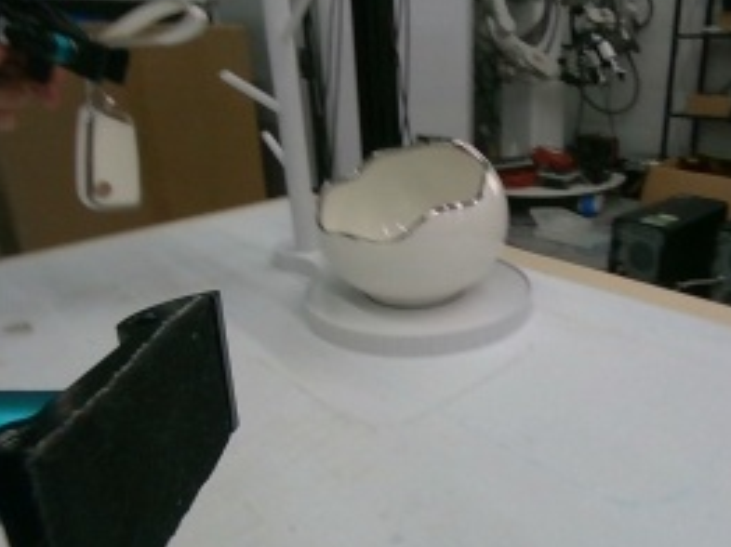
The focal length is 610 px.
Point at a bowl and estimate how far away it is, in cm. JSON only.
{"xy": [431, 255], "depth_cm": 38.1}
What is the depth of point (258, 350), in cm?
39.9
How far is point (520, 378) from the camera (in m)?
0.358
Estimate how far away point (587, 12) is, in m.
3.017
